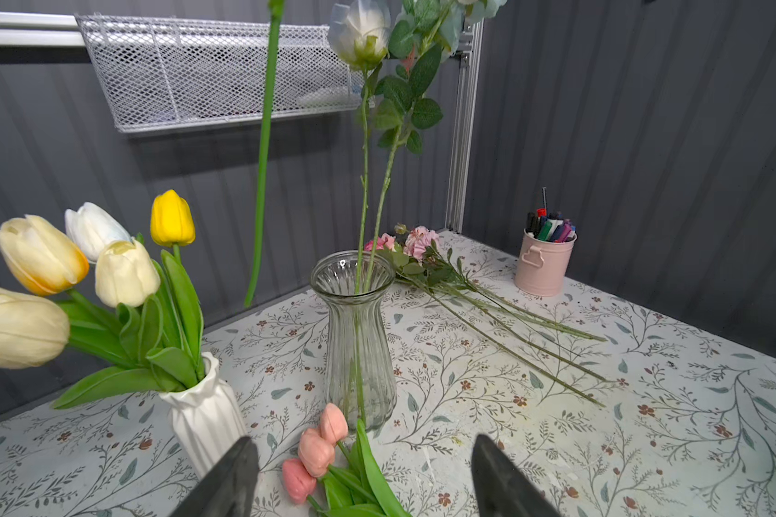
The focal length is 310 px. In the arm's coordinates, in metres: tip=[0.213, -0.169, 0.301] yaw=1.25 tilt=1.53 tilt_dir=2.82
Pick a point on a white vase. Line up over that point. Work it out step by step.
White vase: pixel (206, 414)
Where the gripper would land: below the picture
Gap right in the picture ≈ -0.150 m
Gap up in the picture ≈ 0.127 m
Picture right, in the arm's axes = (cos(yaw), sin(yaw)) = (cos(1.25), sin(1.25)) = (0.315, 0.949)
Picture up, in the arm's axes = (-sin(yaw), cos(yaw)) = (-0.949, 0.315)
Move = gap right · picture right + gap up · picture up = -0.150 · (0.315, 0.949) + 0.127 · (-0.949, 0.315) = (-0.168, -0.102) m
New position = tip + move = (0.213, -0.169) + (-0.168, -0.102) = (0.045, -0.271) m
Length of the move = √((-0.168)² + (-0.102)²) = 0.197 m
Already lined up (within 0.02 m)? 0.197 ≥ 0.02, so no
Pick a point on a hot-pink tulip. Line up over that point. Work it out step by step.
Hot-pink tulip: pixel (316, 454)
Where the gripper would land: below the picture
Gap right in the picture ≈ -0.063 m
Gap up in the picture ≈ 0.143 m
Picture right, in the arm's axes = (cos(yaw), sin(yaw)) = (cos(1.25), sin(1.25)) = (0.315, 0.949)
Picture up, in the arm's axes = (-sin(yaw), cos(yaw)) = (-0.949, 0.315)
Move = gap right · picture right + gap up · picture up = -0.063 · (0.315, 0.949) + 0.143 · (-0.949, 0.315) = (-0.156, -0.015) m
New position = tip + move = (0.213, -0.169) + (-0.156, -0.015) = (0.057, -0.184) m
Length of the move = √((-0.156)² + (-0.015)²) = 0.157 m
Already lined up (within 0.02 m)? 0.157 ≥ 0.02, so no
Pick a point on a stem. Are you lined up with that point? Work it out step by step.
Stem: pixel (396, 138)
Where the gripper would land: below the picture
Gap right in the picture ≈ 0.045 m
Gap up in the picture ≈ 0.326 m
Picture right, in the arm's axes = (cos(yaw), sin(yaw)) = (cos(1.25), sin(1.25)) = (0.315, 0.949)
Picture up, in the arm's axes = (-sin(yaw), cos(yaw)) = (-0.949, 0.315)
Move = gap right · picture right + gap up · picture up = 0.045 · (0.315, 0.949) + 0.326 · (-0.949, 0.315) = (-0.295, 0.145) m
New position = tip + move = (0.213, -0.169) + (-0.295, 0.145) = (-0.082, -0.024) m
Length of the move = √((-0.295)² + 0.145²) = 0.329 m
Lined up (within 0.02 m)? 0.329 ≥ 0.02, so no
